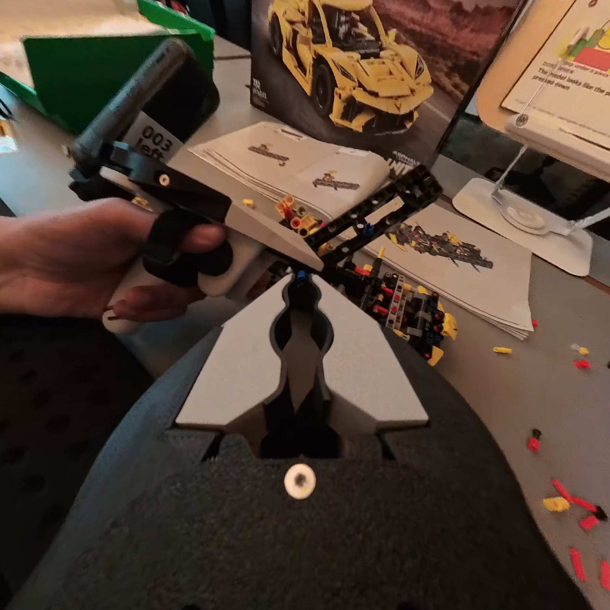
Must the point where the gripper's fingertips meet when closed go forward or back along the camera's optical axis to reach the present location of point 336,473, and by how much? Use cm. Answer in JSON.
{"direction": "back", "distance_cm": 10.2}

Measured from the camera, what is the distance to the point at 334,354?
0.275 feet

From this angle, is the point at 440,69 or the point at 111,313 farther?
the point at 440,69

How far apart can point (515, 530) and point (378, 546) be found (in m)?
0.027

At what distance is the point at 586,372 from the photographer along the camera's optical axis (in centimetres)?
28.1

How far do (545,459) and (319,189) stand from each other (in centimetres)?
38.7

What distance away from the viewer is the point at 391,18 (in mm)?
338

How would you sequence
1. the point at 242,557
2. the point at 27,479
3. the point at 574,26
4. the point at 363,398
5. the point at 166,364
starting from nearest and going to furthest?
the point at 242,557
the point at 363,398
the point at 27,479
the point at 166,364
the point at 574,26

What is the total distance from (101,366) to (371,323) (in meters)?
0.195

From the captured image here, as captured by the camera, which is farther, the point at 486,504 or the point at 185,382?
the point at 185,382

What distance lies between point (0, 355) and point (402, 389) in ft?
0.844

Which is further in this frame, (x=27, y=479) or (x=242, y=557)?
(x=27, y=479)

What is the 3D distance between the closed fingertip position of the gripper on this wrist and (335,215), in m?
0.214

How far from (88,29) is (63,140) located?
0.221 metres

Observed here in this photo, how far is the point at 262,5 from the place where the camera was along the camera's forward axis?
0.414 metres

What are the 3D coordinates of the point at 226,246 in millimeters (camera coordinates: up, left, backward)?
(36, 48, -157)

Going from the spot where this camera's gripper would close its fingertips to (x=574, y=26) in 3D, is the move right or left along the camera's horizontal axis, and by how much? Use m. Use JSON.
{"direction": "right", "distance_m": 0.302}

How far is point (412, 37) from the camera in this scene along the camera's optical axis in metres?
0.337

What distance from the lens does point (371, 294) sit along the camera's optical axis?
10.13 inches

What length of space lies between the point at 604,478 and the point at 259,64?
726 millimetres

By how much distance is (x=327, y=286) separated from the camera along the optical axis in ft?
0.394

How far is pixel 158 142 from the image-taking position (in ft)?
0.633

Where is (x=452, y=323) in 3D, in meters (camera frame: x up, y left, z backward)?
(-0.018, -0.144, -0.249)

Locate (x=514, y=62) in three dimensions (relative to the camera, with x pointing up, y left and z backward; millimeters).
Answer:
(301, -260, -318)

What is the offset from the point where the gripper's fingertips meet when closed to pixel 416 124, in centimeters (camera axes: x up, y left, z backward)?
(26.0, -17.0, -23.8)

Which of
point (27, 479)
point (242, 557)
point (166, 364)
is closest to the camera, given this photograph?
point (242, 557)

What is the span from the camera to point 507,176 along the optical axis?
5.995 feet
